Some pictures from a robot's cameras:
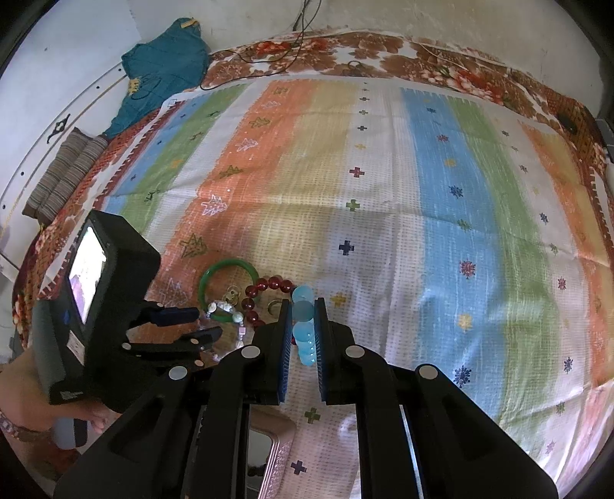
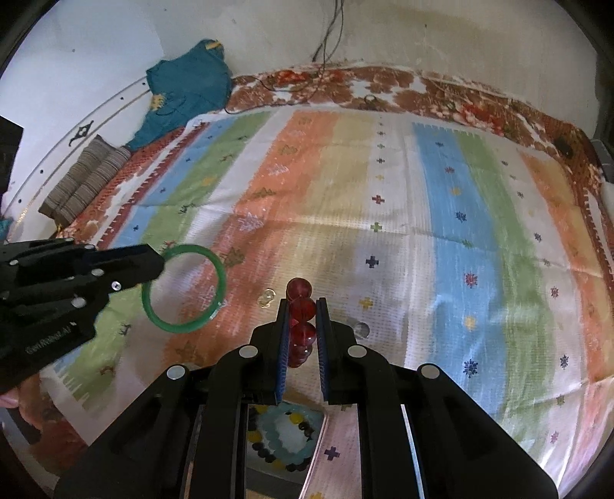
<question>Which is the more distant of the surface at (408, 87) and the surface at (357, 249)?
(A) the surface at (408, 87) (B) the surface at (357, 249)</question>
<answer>(A)</answer>
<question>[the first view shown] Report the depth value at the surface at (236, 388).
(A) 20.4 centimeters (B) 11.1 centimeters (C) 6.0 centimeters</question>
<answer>(C)</answer>
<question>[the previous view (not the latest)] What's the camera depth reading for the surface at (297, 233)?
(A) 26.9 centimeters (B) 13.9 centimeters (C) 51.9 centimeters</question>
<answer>(A)</answer>
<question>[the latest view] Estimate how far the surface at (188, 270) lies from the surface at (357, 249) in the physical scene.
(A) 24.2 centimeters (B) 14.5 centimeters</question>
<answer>(A)</answer>
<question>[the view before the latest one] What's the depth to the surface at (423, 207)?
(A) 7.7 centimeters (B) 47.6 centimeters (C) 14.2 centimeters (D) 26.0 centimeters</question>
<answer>(D)</answer>
